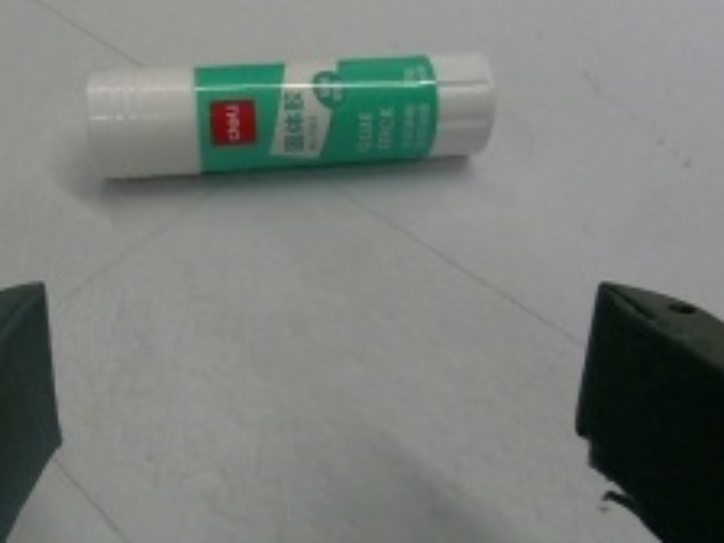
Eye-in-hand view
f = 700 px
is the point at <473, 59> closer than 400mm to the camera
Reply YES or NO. YES.
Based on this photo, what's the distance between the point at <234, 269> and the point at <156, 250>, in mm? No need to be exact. Between the point at <234, 269> and the point at <156, 250>, the distance is 19mm.
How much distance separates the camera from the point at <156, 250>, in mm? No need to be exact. The distance from the camera to the point at <156, 250> is 159mm.
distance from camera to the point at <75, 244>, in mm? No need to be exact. In this image, the depth of the point at <75, 244> is roughly 157mm.
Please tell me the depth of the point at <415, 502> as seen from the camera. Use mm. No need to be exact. Looking through the camera, the point at <415, 502> is about 131mm away.
